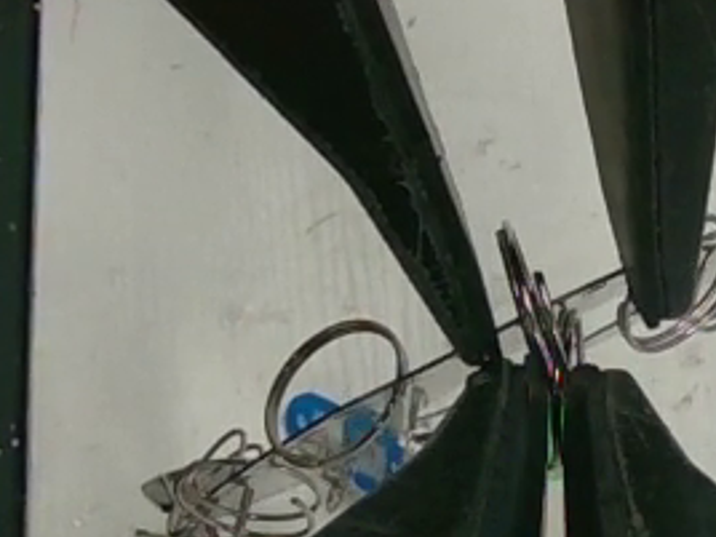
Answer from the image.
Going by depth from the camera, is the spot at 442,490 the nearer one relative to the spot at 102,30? yep
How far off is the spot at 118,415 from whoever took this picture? roughly 36.6 cm
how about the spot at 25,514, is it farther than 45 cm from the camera nope
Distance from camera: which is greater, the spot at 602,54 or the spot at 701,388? the spot at 701,388
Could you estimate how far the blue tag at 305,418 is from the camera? roughly 37.2 cm
